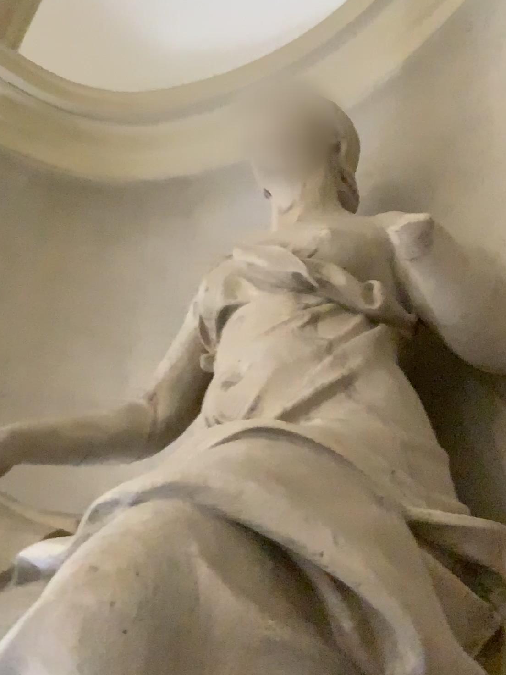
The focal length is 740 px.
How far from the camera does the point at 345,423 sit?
1.52m

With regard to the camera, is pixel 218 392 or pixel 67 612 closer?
pixel 67 612

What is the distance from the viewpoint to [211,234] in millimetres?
3576

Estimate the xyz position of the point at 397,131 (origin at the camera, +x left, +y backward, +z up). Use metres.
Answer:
(-0.61, -3.12, 0.87)

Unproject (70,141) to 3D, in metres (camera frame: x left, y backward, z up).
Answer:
(0.97, -3.93, 1.04)

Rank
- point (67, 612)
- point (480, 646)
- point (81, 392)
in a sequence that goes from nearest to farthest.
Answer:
point (67, 612)
point (480, 646)
point (81, 392)

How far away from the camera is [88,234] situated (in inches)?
145

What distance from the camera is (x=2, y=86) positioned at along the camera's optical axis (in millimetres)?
3893

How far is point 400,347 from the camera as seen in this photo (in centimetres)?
239

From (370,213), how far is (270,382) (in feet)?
4.56

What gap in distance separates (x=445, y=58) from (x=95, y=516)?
2.55 metres

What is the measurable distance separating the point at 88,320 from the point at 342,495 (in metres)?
2.37

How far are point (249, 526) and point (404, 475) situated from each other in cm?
45

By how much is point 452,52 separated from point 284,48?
47.9 inches

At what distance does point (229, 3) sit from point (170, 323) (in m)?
2.15

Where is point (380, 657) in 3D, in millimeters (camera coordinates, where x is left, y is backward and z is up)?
(-179, -1035, -450)

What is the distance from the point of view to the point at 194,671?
3.09 feet

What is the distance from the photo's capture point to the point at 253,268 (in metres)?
2.10

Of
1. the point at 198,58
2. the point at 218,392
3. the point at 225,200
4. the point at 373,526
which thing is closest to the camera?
the point at 373,526

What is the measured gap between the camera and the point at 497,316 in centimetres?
180

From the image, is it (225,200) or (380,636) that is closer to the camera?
(380,636)

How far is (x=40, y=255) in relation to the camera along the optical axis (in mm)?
3534

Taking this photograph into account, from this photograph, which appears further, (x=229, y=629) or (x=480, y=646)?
(x=480, y=646)
